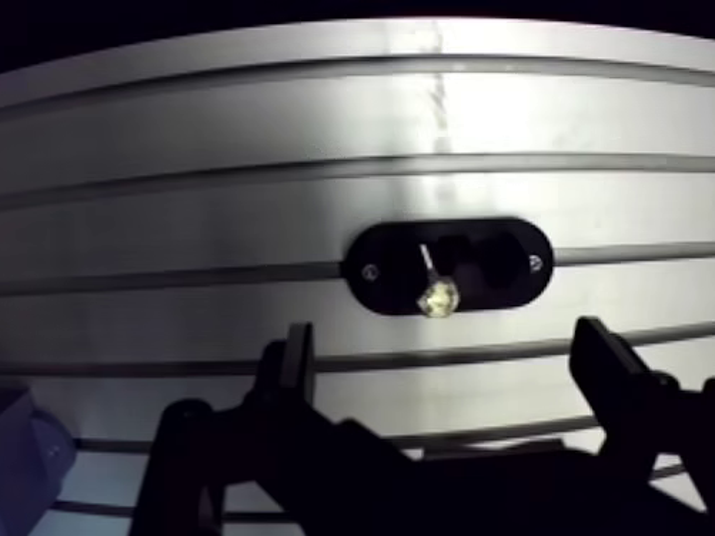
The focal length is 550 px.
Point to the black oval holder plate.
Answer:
(497, 278)

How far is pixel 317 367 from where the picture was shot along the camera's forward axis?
28.9 cm

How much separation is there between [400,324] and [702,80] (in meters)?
0.23

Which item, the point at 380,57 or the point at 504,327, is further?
the point at 504,327

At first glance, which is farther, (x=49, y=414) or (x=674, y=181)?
(x=49, y=414)

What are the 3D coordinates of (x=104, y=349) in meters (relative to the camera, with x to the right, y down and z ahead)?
(-0.140, 0.045, 0.279)

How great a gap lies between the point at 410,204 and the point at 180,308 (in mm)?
129

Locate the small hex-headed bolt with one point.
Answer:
[437,297]

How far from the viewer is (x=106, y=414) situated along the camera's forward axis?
0.29 metres

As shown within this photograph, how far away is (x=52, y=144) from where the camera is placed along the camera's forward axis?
25.5 cm

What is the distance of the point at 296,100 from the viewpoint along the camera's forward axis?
0.836 feet

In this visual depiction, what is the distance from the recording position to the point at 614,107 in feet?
0.84

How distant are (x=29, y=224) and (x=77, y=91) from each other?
0.08 m

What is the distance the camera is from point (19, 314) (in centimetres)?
27.5

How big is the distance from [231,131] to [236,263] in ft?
0.21

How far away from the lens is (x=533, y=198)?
0.874 feet

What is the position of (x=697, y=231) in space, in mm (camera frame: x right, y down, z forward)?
(195, -21, 271)

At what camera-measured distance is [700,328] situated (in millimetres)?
288
